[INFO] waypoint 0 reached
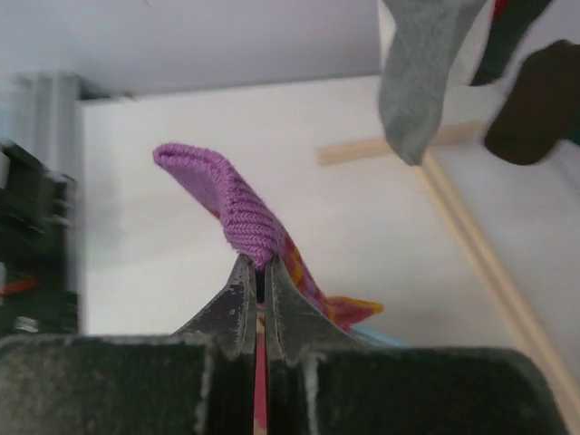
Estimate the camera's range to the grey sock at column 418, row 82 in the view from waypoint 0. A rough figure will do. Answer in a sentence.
From where the picture was taken, the grey sock at column 418, row 82 in the view from waypoint 0 is about 25 cm away.
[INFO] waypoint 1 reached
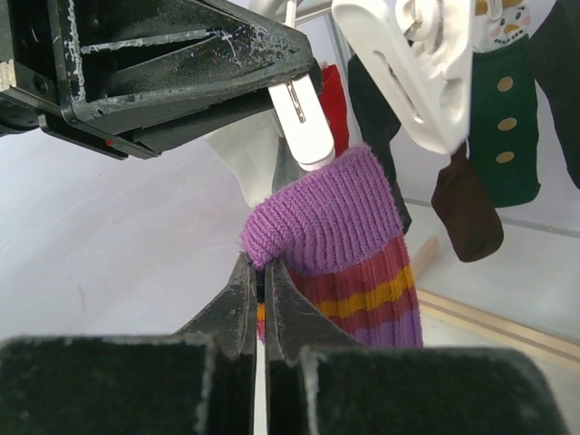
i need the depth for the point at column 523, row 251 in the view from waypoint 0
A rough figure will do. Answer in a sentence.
The point at column 523, row 251 in the view from waypoint 0 appears at a camera distance of 54 cm.
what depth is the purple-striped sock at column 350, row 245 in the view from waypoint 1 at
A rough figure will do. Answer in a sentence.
From the lens, the purple-striped sock at column 350, row 245 in the view from waypoint 1 is about 15 cm away.
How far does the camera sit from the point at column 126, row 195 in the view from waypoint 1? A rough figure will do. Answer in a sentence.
The point at column 126, row 195 in the view from waypoint 1 has a depth from the camera of 56 cm.
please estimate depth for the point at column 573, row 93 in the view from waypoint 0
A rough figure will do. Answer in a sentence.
The point at column 573, row 93 in the view from waypoint 0 is at a depth of 39 cm.
